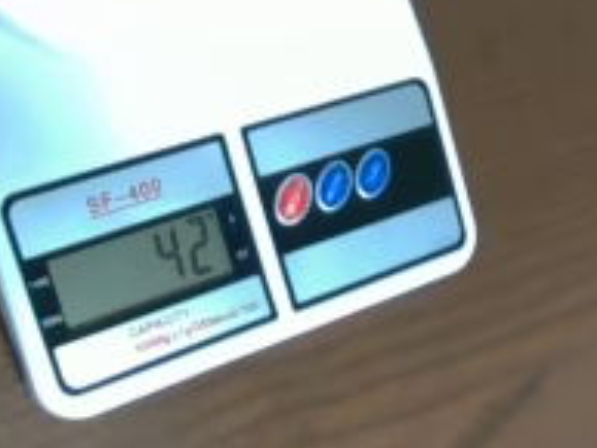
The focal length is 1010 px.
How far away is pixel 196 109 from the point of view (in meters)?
0.287

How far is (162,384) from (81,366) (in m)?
0.024

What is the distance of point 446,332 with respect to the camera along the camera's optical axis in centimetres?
33.8

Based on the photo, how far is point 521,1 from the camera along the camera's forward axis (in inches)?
15.01

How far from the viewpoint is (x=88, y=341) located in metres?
0.264

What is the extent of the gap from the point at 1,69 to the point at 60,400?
0.088 metres

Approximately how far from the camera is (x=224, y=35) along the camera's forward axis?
29.4cm

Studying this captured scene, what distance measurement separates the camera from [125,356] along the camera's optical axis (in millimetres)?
269

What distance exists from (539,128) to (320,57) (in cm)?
10.4

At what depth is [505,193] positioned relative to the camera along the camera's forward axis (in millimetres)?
360

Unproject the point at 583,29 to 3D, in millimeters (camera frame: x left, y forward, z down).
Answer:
(-105, 392, -71)

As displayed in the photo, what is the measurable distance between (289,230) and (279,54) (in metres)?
0.052

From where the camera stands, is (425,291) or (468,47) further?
(468,47)

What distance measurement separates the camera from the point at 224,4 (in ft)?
0.955

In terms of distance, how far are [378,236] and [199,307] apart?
6.4cm

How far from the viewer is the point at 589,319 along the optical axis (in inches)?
14.40

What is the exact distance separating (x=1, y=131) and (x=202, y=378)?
0.302 feet

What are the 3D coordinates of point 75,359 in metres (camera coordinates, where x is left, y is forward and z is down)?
(0.059, 0.261, 0.036)

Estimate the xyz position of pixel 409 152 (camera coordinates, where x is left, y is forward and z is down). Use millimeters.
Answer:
(-34, 321, -21)
